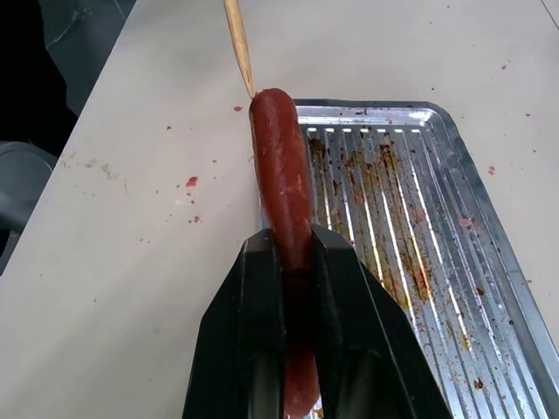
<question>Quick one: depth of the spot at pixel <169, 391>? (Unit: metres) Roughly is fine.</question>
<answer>Close to 0.17 metres.</answer>
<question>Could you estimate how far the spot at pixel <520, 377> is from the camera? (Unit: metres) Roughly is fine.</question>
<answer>That's 0.17 metres.</answer>
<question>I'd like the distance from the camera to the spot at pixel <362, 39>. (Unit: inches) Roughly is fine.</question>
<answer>I'd estimate 13 inches.</answer>
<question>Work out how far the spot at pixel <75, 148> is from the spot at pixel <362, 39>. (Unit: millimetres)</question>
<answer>I'd say 260 millimetres.</answer>
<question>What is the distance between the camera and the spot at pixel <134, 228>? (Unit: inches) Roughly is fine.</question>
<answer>Depth: 8 inches.</answer>
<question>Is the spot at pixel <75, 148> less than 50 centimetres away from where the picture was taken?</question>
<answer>yes</answer>
